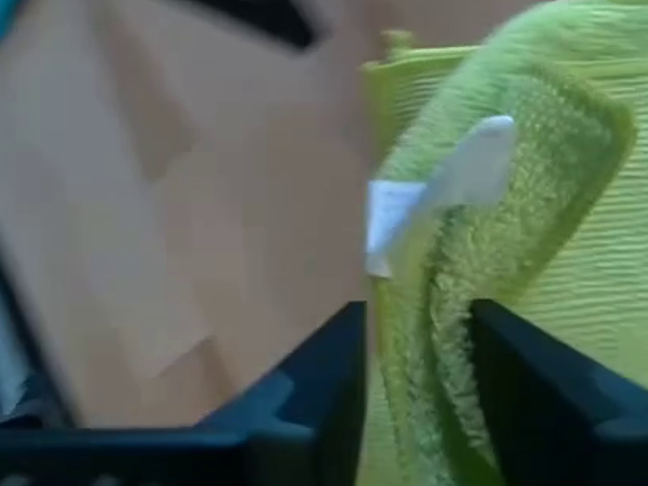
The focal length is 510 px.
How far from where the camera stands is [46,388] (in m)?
0.26

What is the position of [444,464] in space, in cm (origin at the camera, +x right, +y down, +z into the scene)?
(2.6, 4.8, 10.8)

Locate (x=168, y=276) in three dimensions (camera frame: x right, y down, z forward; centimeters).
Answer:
(-6.6, 1.4, 22.5)

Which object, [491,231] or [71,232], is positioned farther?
[71,232]

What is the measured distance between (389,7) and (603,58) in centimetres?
7.7

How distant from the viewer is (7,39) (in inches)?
10.84

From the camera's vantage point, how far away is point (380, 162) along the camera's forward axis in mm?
176

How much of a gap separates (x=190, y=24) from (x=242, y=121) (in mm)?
50

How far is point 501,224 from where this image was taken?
11.3 centimetres

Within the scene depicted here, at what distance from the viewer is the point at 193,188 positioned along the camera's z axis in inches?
8.56

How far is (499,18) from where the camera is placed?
155mm

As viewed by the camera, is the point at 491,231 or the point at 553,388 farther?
the point at 491,231

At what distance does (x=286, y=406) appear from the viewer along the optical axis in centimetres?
6.4

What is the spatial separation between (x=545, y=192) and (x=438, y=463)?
6.6 centimetres

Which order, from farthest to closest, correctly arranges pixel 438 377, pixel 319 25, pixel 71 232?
pixel 71 232 → pixel 319 25 → pixel 438 377

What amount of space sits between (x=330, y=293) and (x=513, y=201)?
0.291 ft

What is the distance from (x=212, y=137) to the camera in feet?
0.69

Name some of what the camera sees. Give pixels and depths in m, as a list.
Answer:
- white label (479, 166): 0.107 m
